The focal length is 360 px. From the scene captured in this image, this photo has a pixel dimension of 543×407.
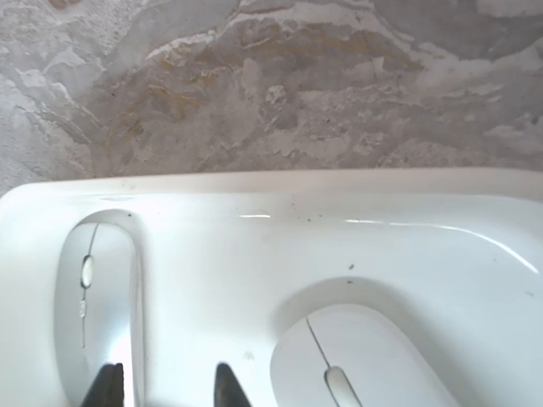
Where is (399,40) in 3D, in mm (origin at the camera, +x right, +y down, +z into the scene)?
(48, -62, 161)

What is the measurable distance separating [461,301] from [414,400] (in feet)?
0.131

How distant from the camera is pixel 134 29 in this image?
0.634 feet

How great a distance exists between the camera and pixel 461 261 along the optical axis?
0.158m

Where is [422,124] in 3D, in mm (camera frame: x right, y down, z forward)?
(55, -30, 160)

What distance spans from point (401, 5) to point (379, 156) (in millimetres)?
57

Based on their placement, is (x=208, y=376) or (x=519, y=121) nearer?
(x=519, y=121)

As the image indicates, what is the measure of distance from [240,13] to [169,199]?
9.5 centimetres

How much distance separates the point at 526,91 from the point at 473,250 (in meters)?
0.055

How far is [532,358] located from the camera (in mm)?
157

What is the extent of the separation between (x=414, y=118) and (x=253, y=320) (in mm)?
108

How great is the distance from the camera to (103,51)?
20.0cm

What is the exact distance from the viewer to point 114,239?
0.177m

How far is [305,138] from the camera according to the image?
17.1cm

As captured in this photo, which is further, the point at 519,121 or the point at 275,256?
the point at 275,256

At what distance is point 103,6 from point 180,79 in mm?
75

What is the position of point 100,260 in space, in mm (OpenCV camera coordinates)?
(-91, 29, 176)

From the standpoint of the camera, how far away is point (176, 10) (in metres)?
0.186

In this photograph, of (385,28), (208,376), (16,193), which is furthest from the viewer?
(208,376)

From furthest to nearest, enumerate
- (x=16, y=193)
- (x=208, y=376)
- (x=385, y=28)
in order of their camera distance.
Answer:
(x=208, y=376)
(x=385, y=28)
(x=16, y=193)

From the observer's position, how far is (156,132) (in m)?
0.192

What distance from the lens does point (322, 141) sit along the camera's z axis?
170mm

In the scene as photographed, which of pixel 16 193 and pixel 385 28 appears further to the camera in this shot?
pixel 385 28
